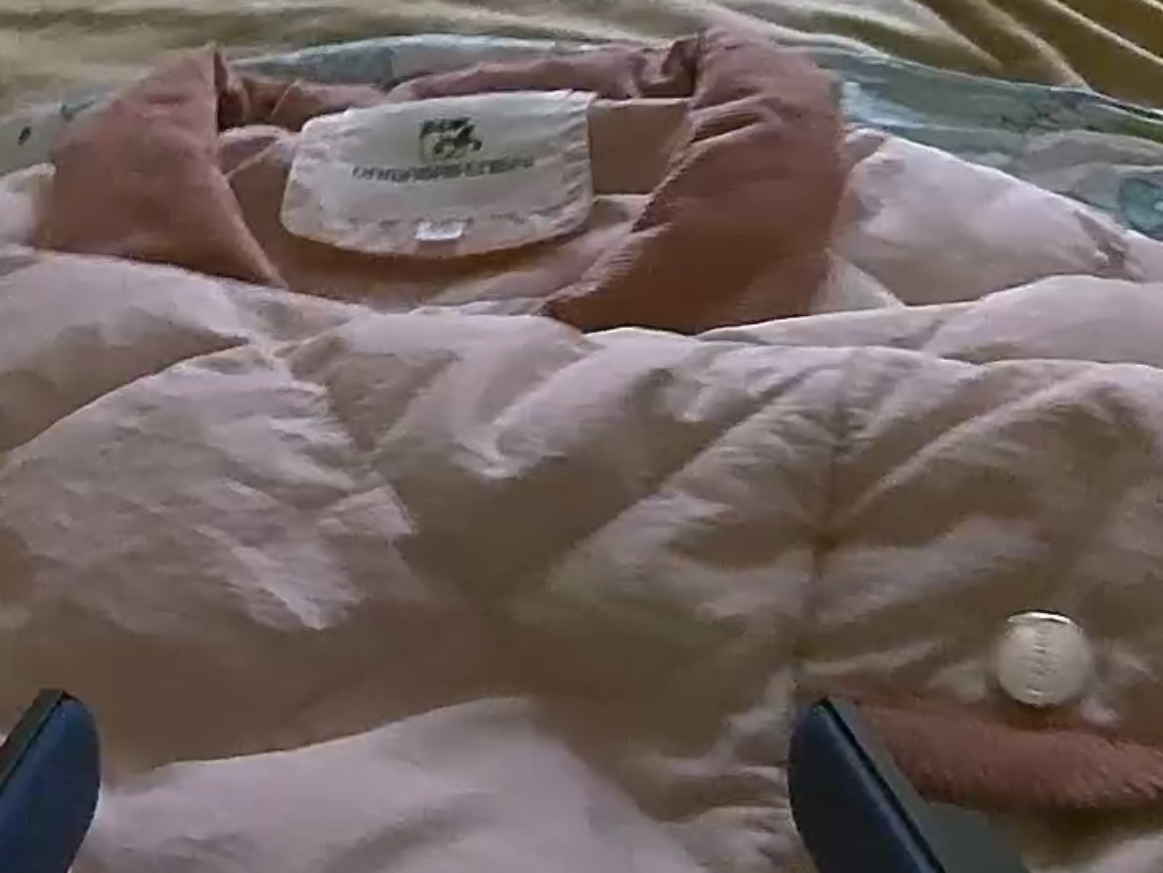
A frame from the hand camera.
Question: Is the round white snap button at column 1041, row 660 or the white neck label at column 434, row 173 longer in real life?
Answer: white neck label

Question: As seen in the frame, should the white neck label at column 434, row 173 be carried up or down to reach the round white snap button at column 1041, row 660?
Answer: down

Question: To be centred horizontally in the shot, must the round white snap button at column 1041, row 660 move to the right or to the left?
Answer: left

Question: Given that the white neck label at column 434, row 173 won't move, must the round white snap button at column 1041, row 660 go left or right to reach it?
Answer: left

